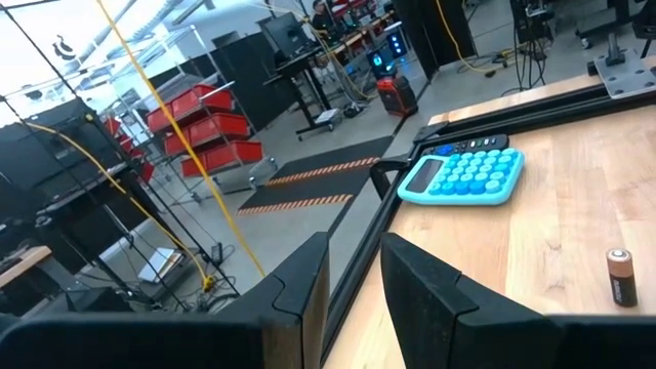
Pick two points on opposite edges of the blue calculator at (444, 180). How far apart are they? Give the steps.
Physical span ≈ 15.7 cm
Opposite edges: (401, 185), (518, 174)
Span in the image = √((518 − 401)² + (185 − 174)²) = 118 px
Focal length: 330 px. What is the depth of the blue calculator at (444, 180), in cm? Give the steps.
Depth = focal length × physical span ÷ span in the image = 330 × 15.7 ÷ 118 = 43.9 cm
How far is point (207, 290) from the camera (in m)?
2.323
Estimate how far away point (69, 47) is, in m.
3.919
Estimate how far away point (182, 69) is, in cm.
385.0
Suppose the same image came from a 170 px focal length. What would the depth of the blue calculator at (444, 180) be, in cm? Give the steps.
Depth = focal length × physical span ÷ span in the image = 170 × 15.7 ÷ 118 = 22.6 cm
